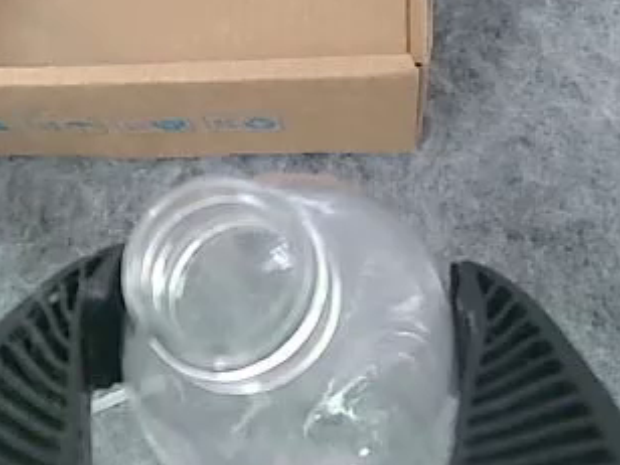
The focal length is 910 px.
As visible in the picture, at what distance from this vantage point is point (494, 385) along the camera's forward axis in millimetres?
109

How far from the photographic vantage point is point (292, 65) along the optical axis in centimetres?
25.2

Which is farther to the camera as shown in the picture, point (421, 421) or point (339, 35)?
point (339, 35)

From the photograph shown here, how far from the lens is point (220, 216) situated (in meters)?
0.130

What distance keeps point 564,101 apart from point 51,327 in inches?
9.39

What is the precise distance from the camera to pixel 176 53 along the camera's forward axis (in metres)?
0.334

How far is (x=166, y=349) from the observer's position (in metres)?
0.125

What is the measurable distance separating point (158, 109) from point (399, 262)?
0.165 metres

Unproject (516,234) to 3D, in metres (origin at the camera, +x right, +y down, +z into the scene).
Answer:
(0.068, 0.000, 0.303)

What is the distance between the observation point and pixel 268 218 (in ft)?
0.421

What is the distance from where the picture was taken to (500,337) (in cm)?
11.8

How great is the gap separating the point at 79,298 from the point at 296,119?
166 mm

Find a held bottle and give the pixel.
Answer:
(280, 377)

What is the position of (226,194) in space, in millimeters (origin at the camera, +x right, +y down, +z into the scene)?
(-12, -6, 132)

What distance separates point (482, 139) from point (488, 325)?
20.3 centimetres

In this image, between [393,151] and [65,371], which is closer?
[65,371]

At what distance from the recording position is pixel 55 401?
10.7 cm
